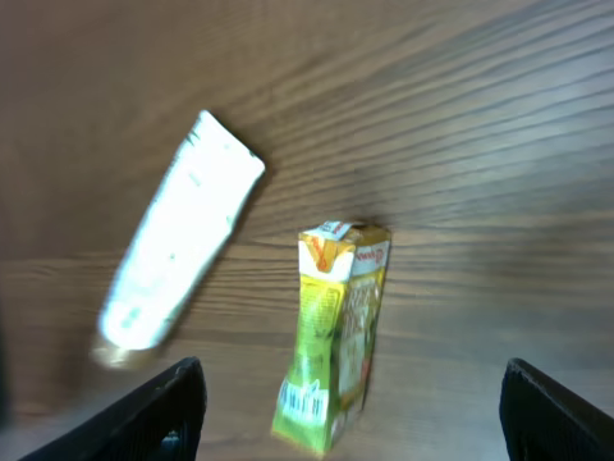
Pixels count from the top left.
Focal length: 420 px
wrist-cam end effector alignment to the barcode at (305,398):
Left: 0.03 meters, down: 0.11 meters
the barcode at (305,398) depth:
0.23 meters
